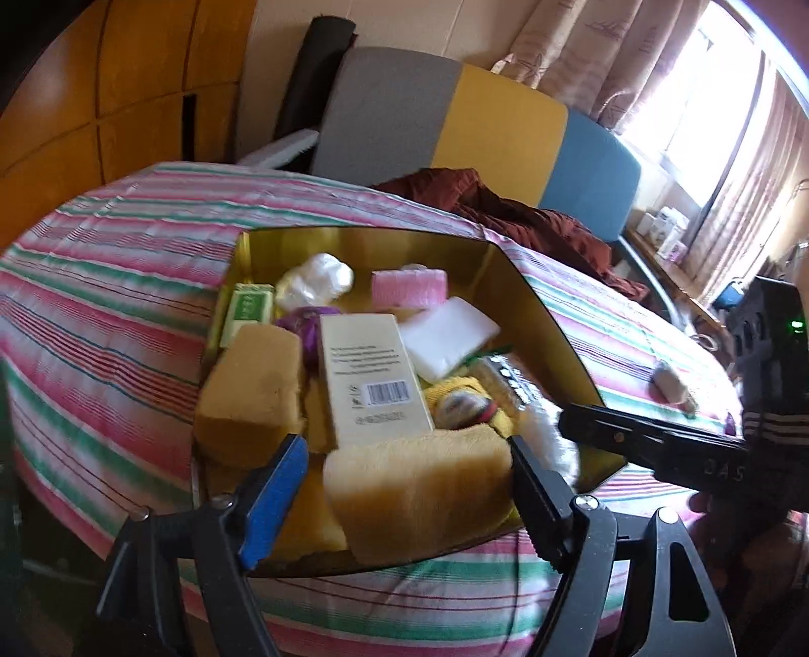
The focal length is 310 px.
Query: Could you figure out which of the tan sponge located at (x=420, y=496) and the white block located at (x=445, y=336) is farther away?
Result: The white block
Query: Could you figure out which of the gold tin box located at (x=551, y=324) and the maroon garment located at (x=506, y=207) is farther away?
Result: The maroon garment
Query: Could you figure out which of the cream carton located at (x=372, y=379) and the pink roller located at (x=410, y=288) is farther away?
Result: The pink roller
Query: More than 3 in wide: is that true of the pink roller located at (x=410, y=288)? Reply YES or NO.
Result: NO
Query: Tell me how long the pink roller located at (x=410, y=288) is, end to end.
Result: Approx. 6.9 cm
